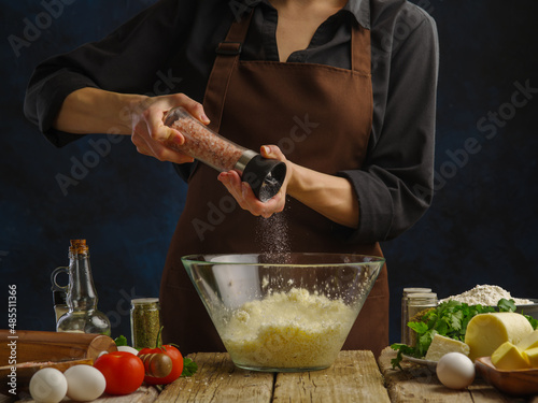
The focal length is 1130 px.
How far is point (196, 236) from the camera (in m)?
1.797
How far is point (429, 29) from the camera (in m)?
1.830
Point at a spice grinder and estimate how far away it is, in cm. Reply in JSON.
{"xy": [226, 154], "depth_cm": 149.3}
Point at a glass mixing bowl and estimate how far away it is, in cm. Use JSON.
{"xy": [283, 304], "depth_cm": 147.6}
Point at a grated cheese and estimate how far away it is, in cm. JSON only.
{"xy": [288, 331], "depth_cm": 145.6}
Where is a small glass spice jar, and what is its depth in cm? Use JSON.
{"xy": [406, 310], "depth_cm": 173.2}
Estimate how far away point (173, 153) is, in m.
1.563
